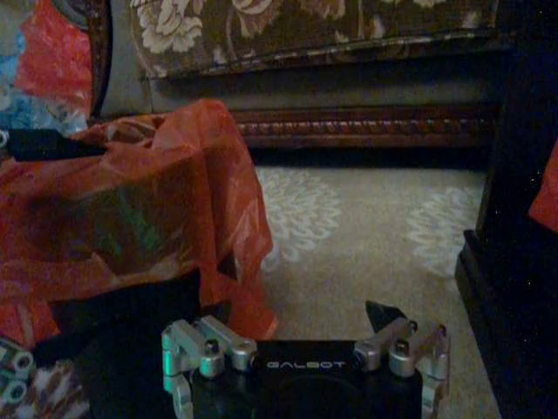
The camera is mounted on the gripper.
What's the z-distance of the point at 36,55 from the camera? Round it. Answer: It's 41 inches away.
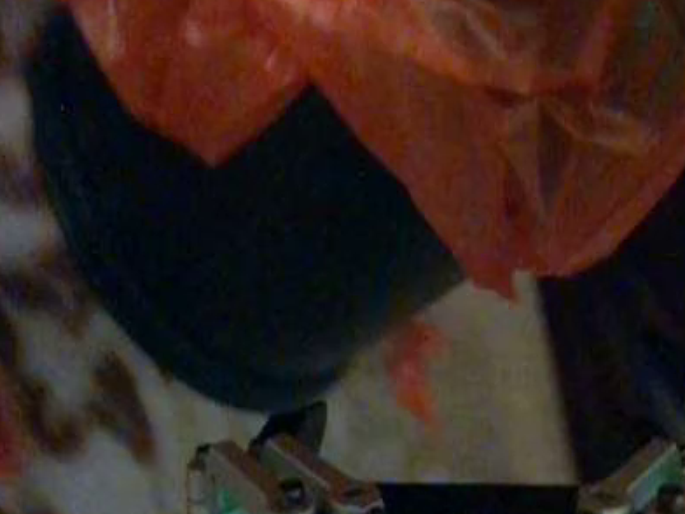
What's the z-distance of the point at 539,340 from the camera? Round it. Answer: It's 26 inches away.
